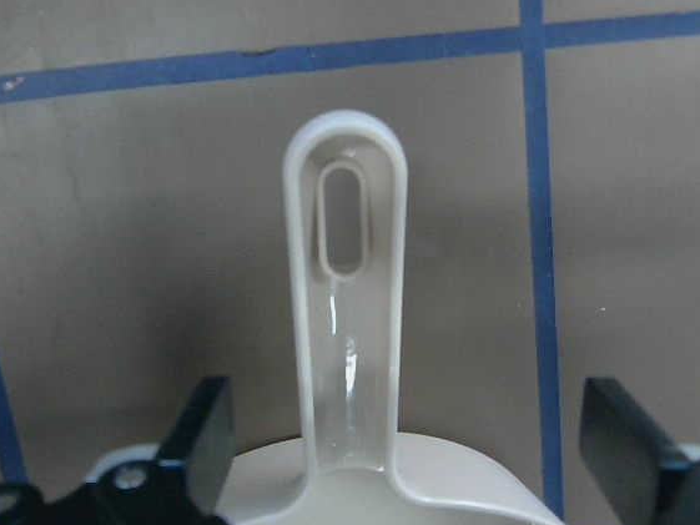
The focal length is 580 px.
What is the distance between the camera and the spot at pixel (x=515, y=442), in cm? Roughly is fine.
It's roughly 26 cm from the lens.

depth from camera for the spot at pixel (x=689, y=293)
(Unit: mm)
It's 256 mm away.

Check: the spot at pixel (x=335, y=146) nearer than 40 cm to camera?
yes

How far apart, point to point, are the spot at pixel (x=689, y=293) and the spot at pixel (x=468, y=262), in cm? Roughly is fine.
Approximately 10 cm.

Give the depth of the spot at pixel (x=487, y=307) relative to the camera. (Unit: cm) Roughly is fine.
Somewhere near 25 cm.

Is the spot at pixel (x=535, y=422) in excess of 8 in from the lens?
yes

